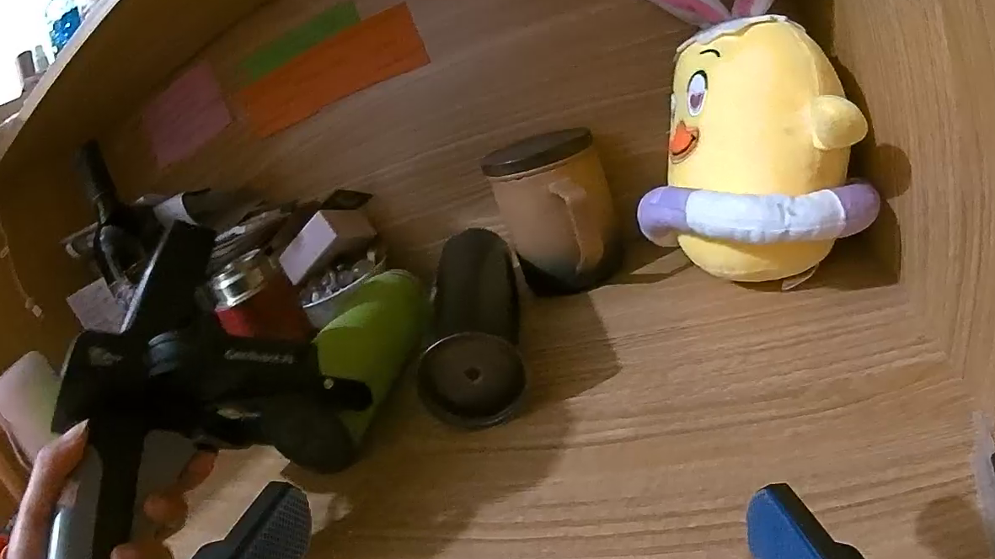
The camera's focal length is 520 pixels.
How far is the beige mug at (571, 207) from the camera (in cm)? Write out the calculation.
Actual span ≈ 8.6 cm
Opposite edges: (507, 231), (612, 193)
Apparent span = √((612 − 507)² + (231 − 193)²) = 112 px
Depth = focal length × actual span ÷ apparent span = 520 × 8.6 ÷ 112 = 39.9 cm
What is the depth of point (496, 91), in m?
0.42
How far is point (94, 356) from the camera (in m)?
0.15
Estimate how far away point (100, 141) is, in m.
0.49
